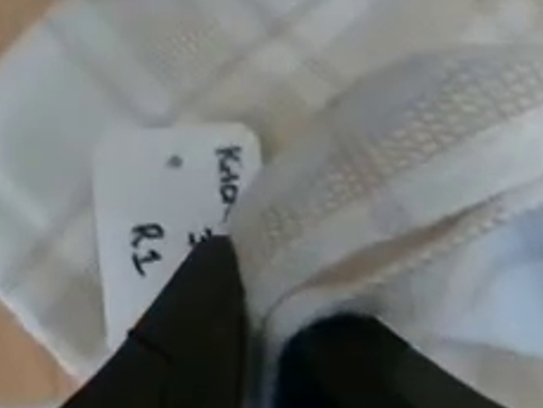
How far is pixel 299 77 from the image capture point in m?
0.174

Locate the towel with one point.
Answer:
[363,195]

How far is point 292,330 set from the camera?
0.083 meters

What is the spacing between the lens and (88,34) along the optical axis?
0.170m

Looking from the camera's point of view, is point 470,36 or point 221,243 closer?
point 221,243

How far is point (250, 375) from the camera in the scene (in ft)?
0.295

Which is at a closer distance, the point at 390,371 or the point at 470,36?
the point at 390,371

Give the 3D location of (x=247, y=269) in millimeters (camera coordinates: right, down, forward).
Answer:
(-3, 8, 96)

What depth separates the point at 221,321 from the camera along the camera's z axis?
0.080 meters

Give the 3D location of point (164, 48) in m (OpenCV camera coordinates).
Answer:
(-0.025, -0.035, 0.172)

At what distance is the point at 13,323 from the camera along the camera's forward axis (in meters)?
0.178

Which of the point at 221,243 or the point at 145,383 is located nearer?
the point at 145,383

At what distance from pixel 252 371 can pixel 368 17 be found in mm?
107

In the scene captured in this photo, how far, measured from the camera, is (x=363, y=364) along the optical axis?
2.88 inches

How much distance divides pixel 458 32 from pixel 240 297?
110 millimetres

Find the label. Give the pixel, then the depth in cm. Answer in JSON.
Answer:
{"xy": [169, 219], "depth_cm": 16.6}

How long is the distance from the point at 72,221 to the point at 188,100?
0.038m

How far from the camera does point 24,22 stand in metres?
0.175
